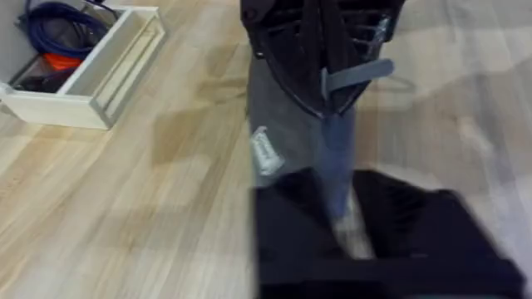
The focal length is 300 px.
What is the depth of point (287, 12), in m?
0.165
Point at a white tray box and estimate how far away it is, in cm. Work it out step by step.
Pixel: (91, 71)
Endpoints: (28, 122), (164, 33)
Size in pixels = √((164 - 28)² + (122 - 33)²) = 163 px
True size ≈ 20.0 cm
Depth = focal length · true size / size in pixels = 300 · 20.0 / 163 = 36.8 cm
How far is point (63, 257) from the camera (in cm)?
25.0
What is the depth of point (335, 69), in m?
0.159
